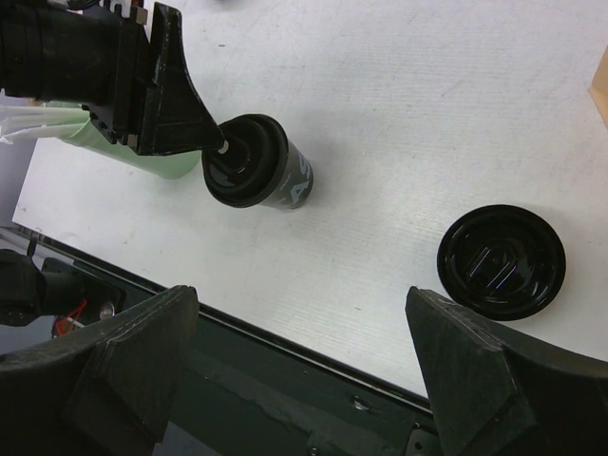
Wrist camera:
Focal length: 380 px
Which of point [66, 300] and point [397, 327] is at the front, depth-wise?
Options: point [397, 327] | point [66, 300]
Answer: point [397, 327]
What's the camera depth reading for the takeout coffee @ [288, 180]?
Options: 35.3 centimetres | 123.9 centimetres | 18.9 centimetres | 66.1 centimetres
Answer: 35.3 centimetres
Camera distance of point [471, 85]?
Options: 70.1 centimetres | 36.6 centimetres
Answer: 36.6 centimetres
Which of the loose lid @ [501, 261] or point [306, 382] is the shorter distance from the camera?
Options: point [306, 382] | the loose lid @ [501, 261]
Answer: the loose lid @ [501, 261]
